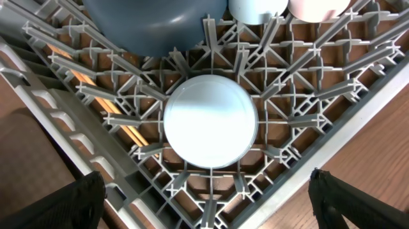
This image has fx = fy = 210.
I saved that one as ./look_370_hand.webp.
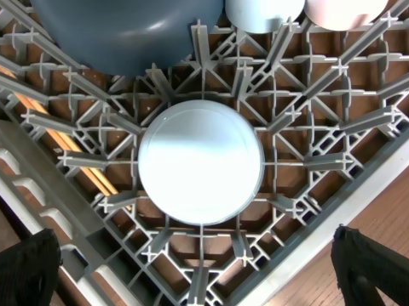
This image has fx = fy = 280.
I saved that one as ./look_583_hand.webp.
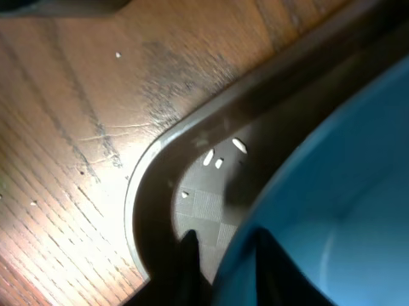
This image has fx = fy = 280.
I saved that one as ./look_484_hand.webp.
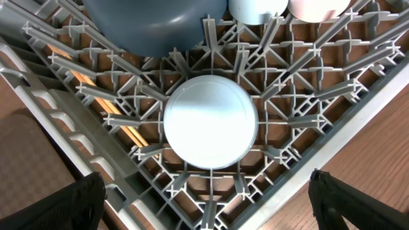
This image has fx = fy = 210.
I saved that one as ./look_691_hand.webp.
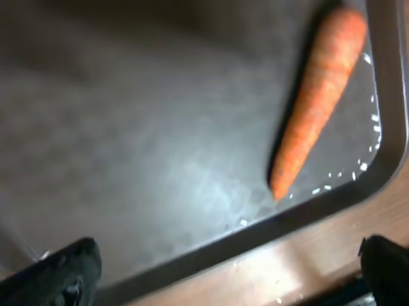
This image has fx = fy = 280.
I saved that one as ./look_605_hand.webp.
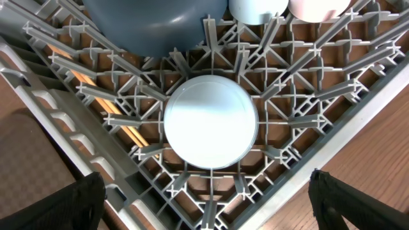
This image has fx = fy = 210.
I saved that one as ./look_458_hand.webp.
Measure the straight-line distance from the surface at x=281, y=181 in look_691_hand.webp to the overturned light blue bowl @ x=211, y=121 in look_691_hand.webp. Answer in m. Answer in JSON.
{"result_m": 0.142}

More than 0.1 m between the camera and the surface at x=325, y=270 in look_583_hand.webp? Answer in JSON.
{"result": true}

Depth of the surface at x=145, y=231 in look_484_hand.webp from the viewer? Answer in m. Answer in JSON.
{"result_m": 0.117}

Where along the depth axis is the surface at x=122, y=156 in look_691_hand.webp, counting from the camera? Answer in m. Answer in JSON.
{"result_m": 0.295}

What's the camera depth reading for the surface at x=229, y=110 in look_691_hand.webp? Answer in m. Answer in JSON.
{"result_m": 0.217}

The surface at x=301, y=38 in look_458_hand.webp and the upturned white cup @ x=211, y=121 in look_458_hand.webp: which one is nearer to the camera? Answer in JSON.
{"result": "upturned white cup @ x=211, y=121 in look_458_hand.webp"}

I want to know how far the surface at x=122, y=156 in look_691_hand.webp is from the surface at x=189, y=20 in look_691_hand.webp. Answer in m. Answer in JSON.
{"result_m": 0.204}

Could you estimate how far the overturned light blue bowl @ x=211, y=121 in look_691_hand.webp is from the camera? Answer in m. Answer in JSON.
{"result_m": 0.219}

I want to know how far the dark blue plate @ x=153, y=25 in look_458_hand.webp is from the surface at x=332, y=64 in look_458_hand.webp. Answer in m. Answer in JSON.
{"result_m": 0.253}

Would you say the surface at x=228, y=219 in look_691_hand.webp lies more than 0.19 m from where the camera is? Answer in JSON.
{"result": true}

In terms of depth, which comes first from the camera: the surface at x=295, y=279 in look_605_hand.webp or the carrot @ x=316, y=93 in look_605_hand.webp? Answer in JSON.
{"result": "carrot @ x=316, y=93 in look_605_hand.webp"}

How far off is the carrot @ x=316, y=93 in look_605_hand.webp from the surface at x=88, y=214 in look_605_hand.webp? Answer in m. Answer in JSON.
{"result_m": 0.169}

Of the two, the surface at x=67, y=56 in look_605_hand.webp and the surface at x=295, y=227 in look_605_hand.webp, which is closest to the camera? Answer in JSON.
{"result": "surface at x=67, y=56 in look_605_hand.webp"}

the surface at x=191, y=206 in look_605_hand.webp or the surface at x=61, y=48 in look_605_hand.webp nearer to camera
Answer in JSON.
{"result": "surface at x=61, y=48 in look_605_hand.webp"}

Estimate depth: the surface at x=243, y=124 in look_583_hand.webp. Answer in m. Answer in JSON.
{"result_m": 0.224}

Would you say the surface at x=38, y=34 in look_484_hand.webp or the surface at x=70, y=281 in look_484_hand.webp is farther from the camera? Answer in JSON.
{"result": "surface at x=70, y=281 in look_484_hand.webp"}

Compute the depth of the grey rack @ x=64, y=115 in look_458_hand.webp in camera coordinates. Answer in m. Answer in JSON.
{"result_m": 0.266}

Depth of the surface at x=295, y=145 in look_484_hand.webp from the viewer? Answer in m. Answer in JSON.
{"result_m": 0.102}

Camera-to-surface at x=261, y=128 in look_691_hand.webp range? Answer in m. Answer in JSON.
{"result_m": 0.295}

